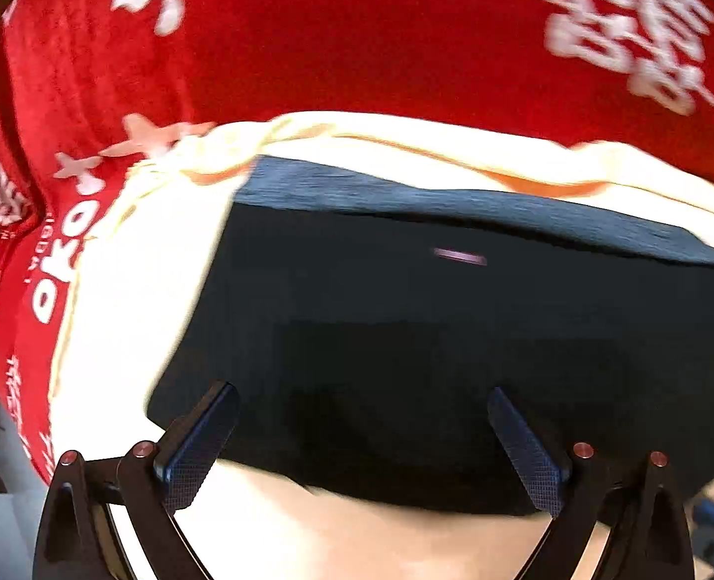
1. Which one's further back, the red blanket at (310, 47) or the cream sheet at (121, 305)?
the cream sheet
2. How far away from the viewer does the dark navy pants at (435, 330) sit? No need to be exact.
6 inches
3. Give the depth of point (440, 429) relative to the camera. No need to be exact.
6 inches
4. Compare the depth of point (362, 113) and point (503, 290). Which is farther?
point (362, 113)
